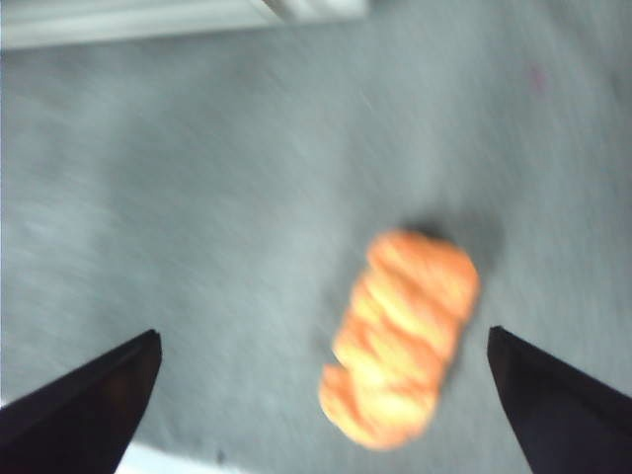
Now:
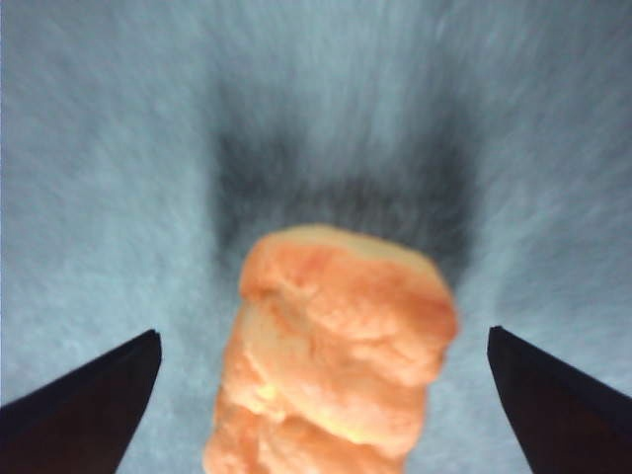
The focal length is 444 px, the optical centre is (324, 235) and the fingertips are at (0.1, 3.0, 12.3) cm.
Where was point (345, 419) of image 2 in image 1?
[413, 317]
